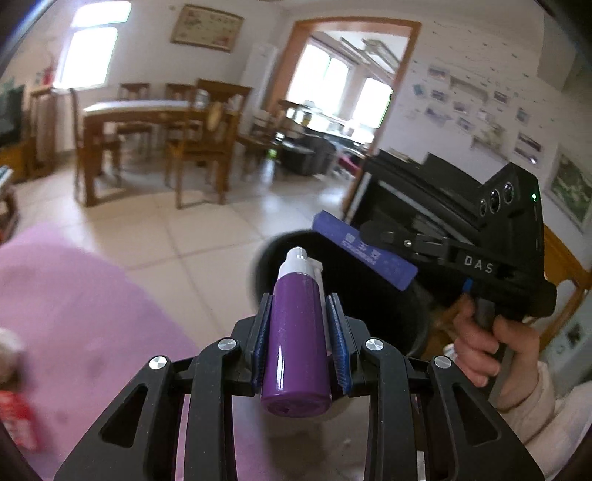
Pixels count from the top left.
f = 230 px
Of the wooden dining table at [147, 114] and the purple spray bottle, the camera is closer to the purple spray bottle.
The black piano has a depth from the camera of 1.46 metres.
